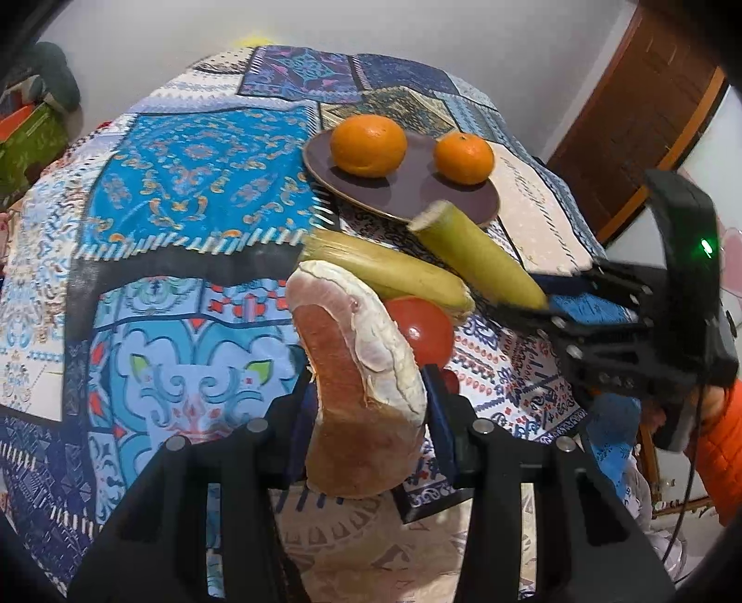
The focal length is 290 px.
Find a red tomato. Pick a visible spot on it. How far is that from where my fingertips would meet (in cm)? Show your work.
Where the fingertips would meet: at (371, 373), depth ≈ 13.1 cm
Red tomato: at (426, 327), depth ≈ 14.4 cm
Forward = object depth - fingertip depth = 14.4 - 13.1 = 1.3 cm
Right of the fingertips ≈ 2.8 cm
Down from the fingertips ≈ -2.0 cm
Total distance = √(forward² + right² + down²) = √(1.3² + 2.8² + (-2.0)²) = 3.7 cm
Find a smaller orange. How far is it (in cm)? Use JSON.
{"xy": [464, 157], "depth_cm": 24.7}
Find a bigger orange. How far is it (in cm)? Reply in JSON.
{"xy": [367, 145], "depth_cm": 20.7}
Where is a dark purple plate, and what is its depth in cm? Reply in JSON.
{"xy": [400, 195], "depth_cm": 24.2}
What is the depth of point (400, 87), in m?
0.390
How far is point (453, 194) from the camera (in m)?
0.266
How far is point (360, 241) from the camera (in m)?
0.169
